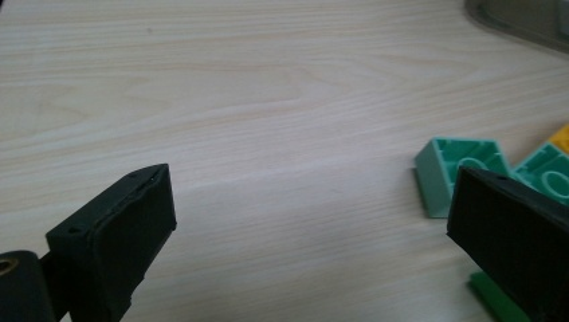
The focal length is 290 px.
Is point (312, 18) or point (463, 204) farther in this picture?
point (312, 18)

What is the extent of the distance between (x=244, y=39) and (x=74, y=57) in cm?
10.3

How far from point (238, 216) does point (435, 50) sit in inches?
7.02

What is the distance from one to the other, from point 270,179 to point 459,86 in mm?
139

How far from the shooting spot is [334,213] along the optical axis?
13.4 cm

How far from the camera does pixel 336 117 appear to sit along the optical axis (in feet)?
0.538

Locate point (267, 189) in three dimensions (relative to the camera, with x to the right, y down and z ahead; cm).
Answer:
(-0.8, 1.3, 13.8)

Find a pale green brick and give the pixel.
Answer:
(455, 164)

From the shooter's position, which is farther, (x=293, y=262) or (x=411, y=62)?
(x=411, y=62)

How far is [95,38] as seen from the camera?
18.2 centimetres

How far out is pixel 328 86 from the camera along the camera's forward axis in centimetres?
17.6

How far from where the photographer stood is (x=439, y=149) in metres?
0.135

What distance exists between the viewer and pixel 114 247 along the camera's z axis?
62mm

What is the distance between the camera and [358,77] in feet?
0.599

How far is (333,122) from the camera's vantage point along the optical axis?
0.162m

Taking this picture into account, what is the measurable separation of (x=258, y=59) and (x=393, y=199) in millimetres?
116

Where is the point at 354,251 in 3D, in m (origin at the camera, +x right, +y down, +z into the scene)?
(0.031, 0.039, 0.126)
